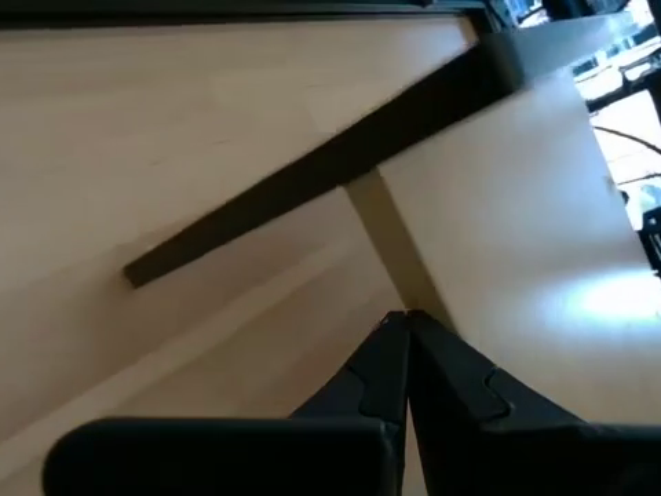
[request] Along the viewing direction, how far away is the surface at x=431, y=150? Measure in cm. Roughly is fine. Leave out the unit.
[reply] 12
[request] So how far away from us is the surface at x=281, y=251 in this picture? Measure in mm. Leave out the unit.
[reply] 261
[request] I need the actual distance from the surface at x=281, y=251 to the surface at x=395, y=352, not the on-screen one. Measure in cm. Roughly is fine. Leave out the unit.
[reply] 19
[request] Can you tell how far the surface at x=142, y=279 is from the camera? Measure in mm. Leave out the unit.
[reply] 193
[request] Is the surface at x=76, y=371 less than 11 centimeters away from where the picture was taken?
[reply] Nope.
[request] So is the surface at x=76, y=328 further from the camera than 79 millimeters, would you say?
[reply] Yep.
